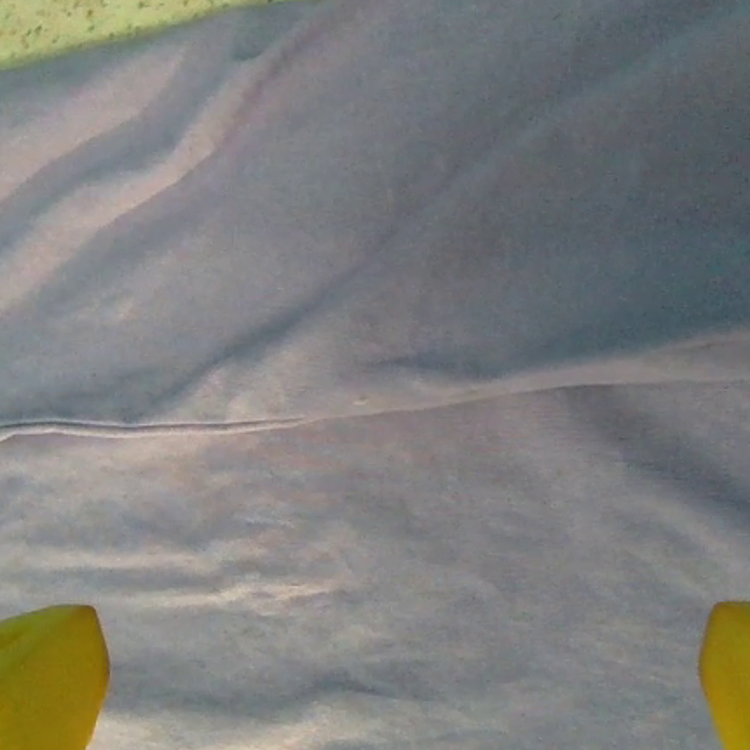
* **side shift to align with the cloth near (468, 290):** Right by 0.019 m.
* **axial distance tip to the cloth near (468, 290):** 0.111 m.
* **the cloth near (468, 290) vertical alignment error from the gripper's centerline, hand camera:** Up by 0.013 m.
